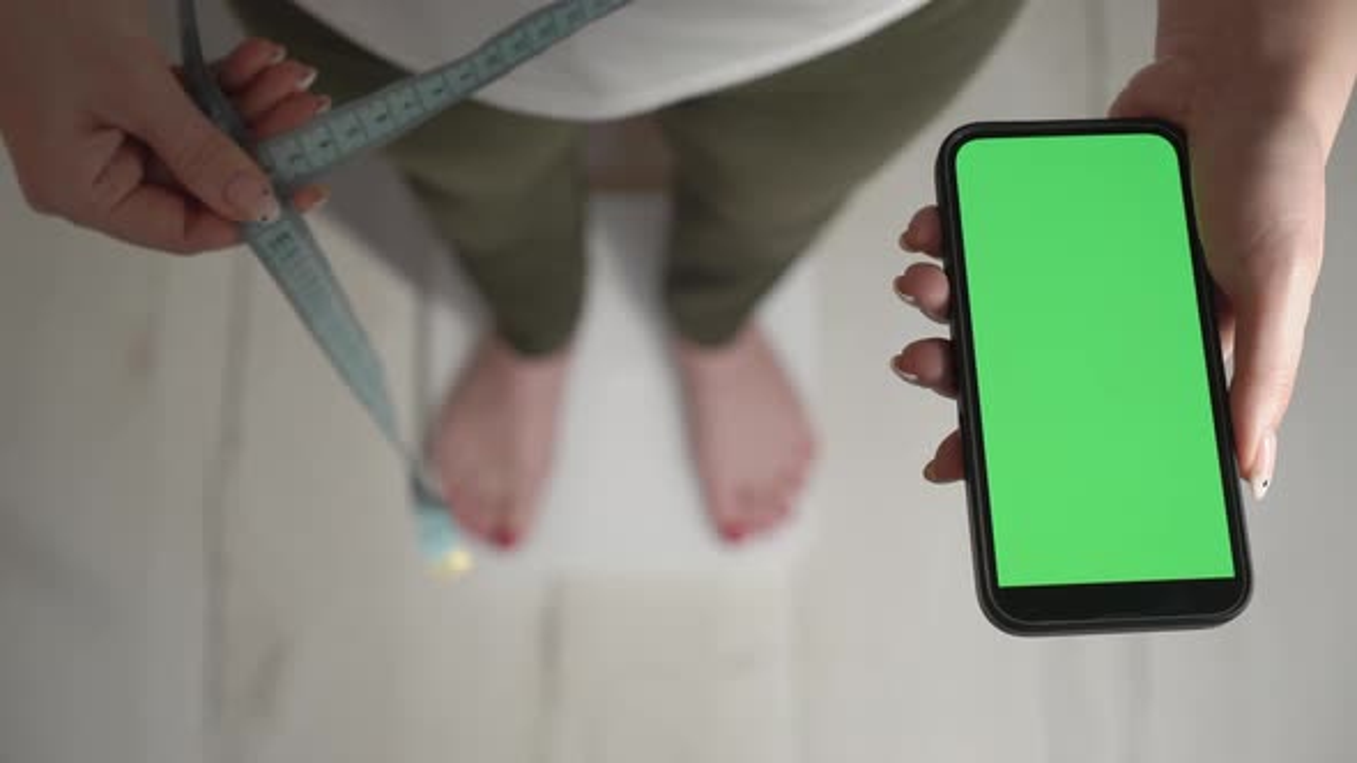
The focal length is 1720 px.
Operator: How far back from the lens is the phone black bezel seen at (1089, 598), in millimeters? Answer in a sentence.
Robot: In this image, the depth of the phone black bezel seen at (1089, 598) is roughly 484mm.
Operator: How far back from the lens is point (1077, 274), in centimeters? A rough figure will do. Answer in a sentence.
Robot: Point (1077, 274) sits 51cm from the camera.
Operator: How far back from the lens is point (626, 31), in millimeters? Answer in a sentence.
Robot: The z-distance from the camera to point (626, 31) is 480mm.
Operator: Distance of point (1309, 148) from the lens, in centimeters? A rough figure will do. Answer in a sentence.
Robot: Point (1309, 148) appears at a camera distance of 47cm.
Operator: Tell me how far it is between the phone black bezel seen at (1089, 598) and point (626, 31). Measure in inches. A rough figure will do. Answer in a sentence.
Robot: The Euclidean distance from the phone black bezel seen at (1089, 598) to point (626, 31) measures 8in.
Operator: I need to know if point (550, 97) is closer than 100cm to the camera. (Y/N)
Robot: Y
